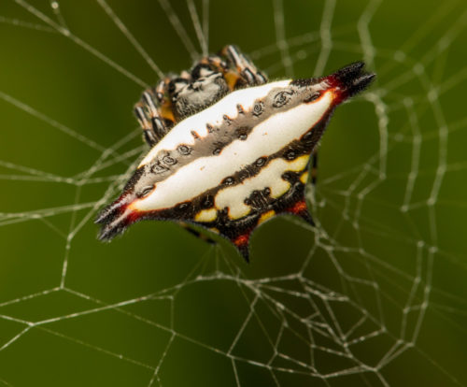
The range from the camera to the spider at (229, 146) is 3 cm.
